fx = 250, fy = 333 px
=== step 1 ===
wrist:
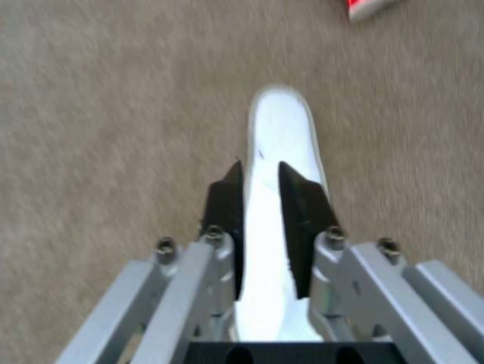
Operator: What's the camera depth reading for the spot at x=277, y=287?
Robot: approximately 219 mm
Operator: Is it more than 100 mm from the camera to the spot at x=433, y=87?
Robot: yep
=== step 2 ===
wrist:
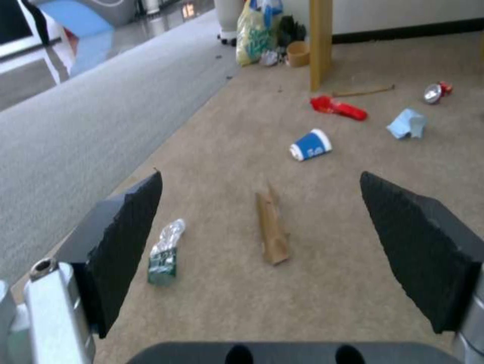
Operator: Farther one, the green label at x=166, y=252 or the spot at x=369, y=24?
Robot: the spot at x=369, y=24
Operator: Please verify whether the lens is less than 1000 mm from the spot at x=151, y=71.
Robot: nope
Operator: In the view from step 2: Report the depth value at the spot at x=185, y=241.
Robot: approximately 664 mm
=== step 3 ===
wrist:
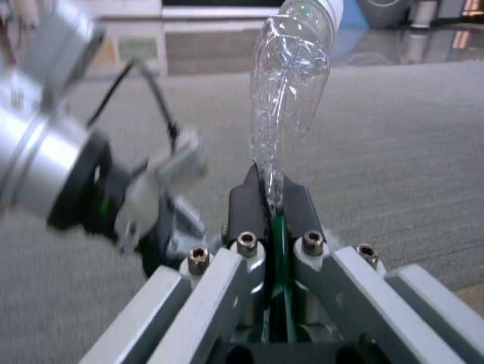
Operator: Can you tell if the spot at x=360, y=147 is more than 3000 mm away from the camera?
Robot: nope
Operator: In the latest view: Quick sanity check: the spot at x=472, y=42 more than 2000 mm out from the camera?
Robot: yep
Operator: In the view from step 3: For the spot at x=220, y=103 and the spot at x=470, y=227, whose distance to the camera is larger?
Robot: the spot at x=220, y=103
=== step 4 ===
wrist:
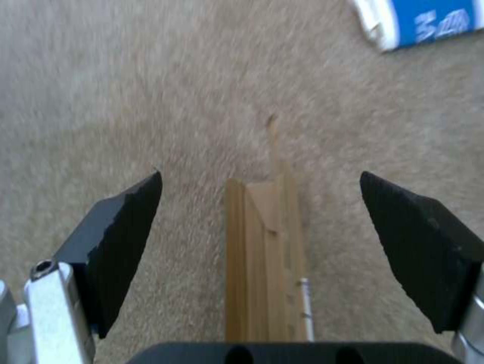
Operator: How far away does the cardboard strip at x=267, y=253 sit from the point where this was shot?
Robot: approximately 169 mm
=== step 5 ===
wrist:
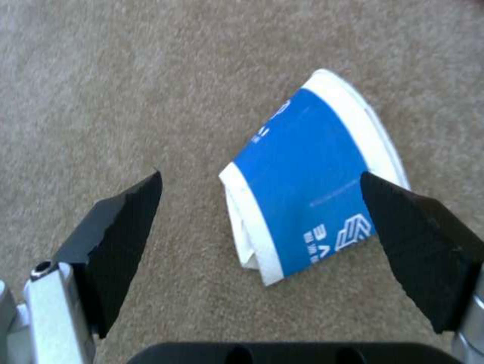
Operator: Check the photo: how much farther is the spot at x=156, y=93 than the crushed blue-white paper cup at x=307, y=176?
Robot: approximately 71 mm
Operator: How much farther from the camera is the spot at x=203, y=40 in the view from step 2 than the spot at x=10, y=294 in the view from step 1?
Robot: 2383 mm
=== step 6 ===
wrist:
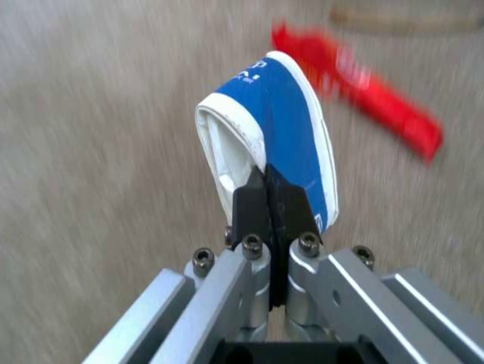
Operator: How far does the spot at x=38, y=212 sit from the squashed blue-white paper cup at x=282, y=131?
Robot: approximately 244 mm
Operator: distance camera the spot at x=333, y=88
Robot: approximately 302 mm
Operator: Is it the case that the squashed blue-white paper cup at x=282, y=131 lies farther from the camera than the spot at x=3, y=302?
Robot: nope
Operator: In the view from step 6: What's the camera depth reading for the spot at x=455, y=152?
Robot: approximately 270 mm
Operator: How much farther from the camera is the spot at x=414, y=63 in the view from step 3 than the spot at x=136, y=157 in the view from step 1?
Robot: 2370 mm
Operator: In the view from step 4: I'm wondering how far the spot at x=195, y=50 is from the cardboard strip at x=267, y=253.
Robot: approximately 176 mm
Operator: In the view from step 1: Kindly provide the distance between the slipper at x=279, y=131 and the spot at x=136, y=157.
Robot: approximately 187 mm
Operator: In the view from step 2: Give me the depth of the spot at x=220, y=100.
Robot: approximately 1330 mm
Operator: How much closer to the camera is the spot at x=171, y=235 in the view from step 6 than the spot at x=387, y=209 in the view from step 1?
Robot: 43 mm
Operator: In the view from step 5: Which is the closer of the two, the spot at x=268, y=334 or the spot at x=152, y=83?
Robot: the spot at x=268, y=334
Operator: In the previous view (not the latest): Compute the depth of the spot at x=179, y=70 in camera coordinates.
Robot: approximately 239 mm
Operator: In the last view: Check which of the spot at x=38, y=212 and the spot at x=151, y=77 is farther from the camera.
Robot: the spot at x=151, y=77
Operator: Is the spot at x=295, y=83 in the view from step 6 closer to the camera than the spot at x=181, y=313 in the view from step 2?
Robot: yep
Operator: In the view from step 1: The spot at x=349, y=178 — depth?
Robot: approximately 288 mm
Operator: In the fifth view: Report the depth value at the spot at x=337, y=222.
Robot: approximately 158 mm
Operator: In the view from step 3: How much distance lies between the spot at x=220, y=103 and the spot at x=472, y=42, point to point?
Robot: approximately 4324 mm
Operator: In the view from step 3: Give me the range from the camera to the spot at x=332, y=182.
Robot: approximately 1033 mm
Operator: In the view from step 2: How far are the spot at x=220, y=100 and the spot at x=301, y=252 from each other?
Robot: approximately 925 mm
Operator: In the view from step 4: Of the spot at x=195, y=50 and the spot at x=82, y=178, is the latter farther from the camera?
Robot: nope
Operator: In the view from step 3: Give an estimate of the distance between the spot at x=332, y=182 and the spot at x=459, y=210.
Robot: approximately 463 mm
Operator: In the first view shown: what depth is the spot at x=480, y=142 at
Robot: approximately 296 mm
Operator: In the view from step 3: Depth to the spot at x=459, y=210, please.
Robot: approximately 904 mm
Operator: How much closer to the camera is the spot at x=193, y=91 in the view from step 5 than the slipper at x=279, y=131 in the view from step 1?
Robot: 72 mm
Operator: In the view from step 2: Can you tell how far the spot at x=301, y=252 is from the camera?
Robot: approximately 567 mm
